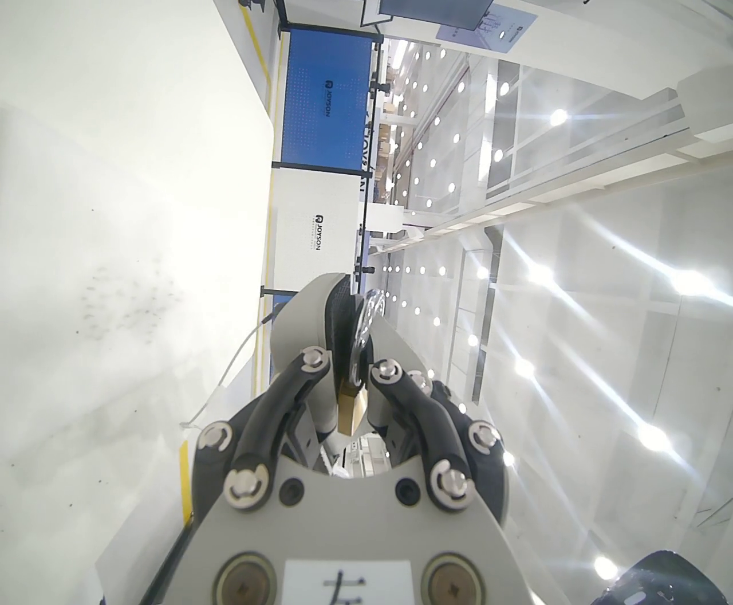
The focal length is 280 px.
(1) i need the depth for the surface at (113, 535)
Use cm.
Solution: 25.0 centimetres
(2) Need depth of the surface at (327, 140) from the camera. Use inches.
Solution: 115.6 inches
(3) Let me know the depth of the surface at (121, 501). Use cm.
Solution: 26.1 centimetres
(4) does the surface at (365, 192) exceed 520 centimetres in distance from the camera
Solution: no
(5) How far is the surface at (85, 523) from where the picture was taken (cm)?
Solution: 21.1 centimetres
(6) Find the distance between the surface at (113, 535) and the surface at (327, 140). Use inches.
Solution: 131.9 inches
